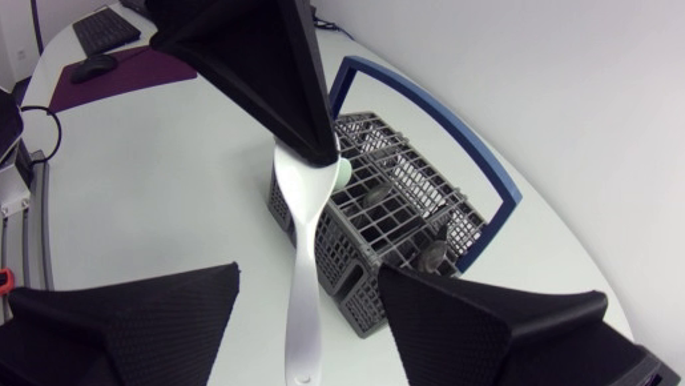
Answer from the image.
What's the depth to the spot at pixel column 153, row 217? Around 32.7 centimetres
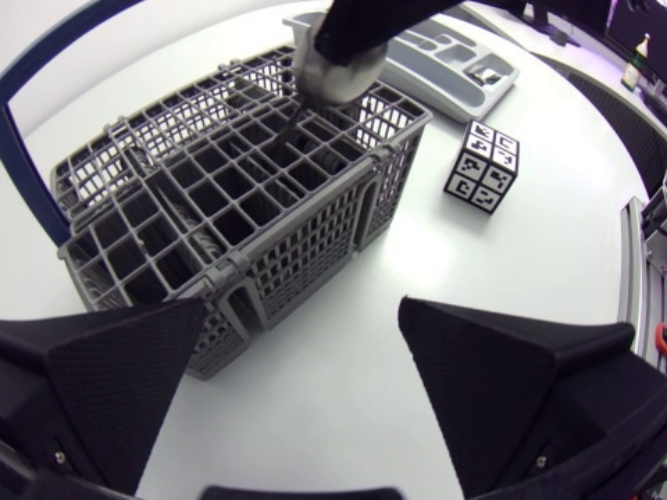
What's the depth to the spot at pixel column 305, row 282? Around 21.2 centimetres
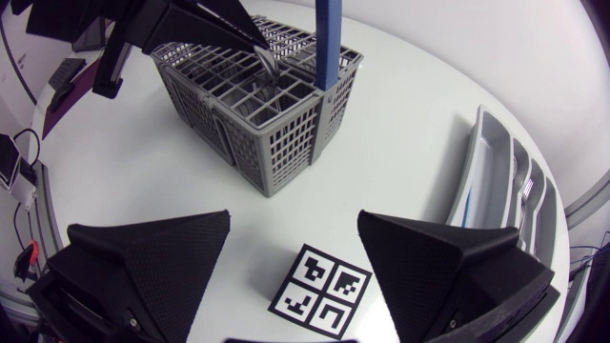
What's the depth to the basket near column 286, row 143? Around 17.7 centimetres
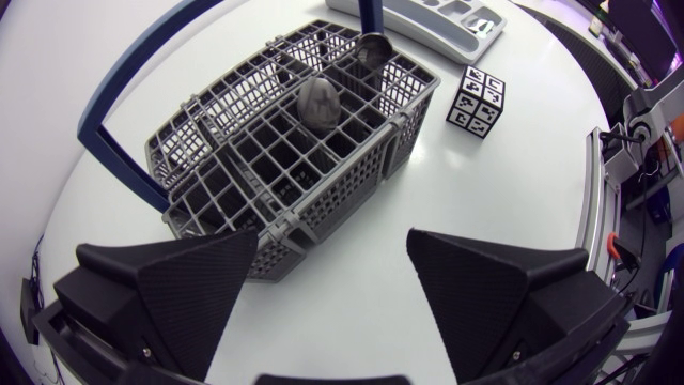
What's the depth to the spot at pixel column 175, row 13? Around 7.7 centimetres
